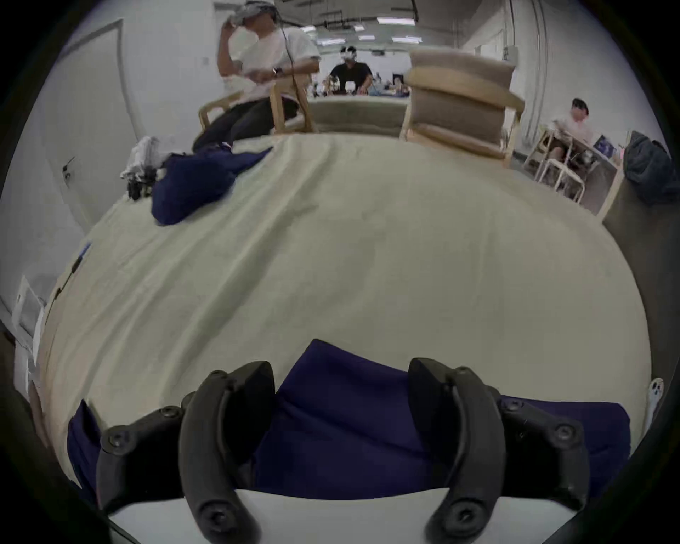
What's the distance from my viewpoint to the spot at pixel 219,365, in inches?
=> 4.3
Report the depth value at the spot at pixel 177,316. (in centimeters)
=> 13.0
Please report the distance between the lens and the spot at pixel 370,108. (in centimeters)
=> 110.0
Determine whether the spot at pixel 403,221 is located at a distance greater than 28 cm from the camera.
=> nope
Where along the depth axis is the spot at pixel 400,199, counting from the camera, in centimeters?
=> 22.2
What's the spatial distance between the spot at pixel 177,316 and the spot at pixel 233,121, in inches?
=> 40.1
